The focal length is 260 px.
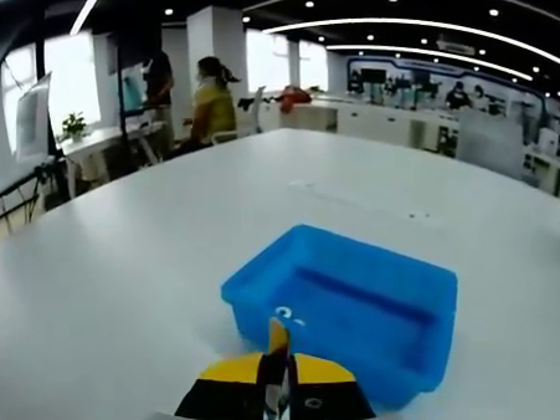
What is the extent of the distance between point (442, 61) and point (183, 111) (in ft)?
17.26

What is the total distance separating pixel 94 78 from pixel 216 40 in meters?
2.16

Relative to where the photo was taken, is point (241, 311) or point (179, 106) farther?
point (179, 106)

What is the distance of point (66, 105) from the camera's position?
2.97 metres

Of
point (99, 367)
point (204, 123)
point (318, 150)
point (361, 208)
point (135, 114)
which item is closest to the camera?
point (99, 367)

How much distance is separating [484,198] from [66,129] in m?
3.52

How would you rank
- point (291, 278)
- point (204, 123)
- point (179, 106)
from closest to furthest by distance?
point (291, 278)
point (204, 123)
point (179, 106)

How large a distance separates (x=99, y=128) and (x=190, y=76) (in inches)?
71.74

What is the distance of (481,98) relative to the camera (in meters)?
3.60

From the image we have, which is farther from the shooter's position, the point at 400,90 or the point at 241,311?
the point at 400,90

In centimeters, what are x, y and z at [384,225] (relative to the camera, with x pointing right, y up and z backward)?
(15.6, -2.2, -37.2)

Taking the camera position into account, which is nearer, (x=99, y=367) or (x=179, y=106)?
(x=99, y=367)

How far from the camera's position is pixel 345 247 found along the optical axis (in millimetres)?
247

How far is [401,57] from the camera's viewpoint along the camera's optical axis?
4565mm

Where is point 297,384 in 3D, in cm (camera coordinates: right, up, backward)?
(0.6, -5.7, -7.3)

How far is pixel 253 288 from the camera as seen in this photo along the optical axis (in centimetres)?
22.2

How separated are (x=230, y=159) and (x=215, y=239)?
0.40 m

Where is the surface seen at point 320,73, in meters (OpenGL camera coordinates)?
(0.922, 3.068, -5.331)

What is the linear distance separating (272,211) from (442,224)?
28.1cm

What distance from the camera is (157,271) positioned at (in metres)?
0.28

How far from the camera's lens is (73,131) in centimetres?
223.1

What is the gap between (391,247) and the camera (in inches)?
12.57

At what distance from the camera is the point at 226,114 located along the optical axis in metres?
1.95
